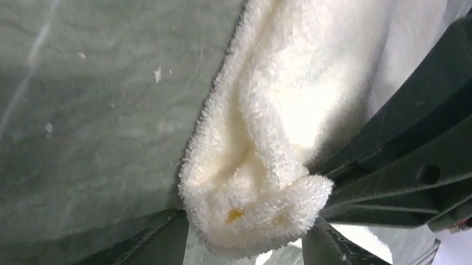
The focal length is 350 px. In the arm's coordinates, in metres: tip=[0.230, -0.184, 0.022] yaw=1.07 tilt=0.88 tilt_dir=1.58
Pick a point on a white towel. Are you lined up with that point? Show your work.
White towel: at (283, 113)
Going straight down, the gripper lands at: (210, 199)
Offset right in the picture: about 0.026 m
Offset up in the picture: about 0.039 m
Picture right, in the arm's axes = (cos(yaw), sin(yaw)) = (cos(1.07), sin(1.07)) = (0.480, 0.877)
Picture up, in the arm's axes = (-sin(yaw), cos(yaw)) = (-0.877, 0.480)
Move = offset right * picture right + offset up * picture up = 0.026 * (0.480, 0.877) + 0.039 * (-0.877, 0.480) = (-0.022, 0.042) m
Goal = tip + move = (0.230, -0.184) + (-0.022, 0.042) = (0.208, -0.142) m
Length of the move = sqrt((-0.022)^2 + 0.042^2) = 0.047 m
Lined up (within 0.02 m)? 0.047 >= 0.02, so no
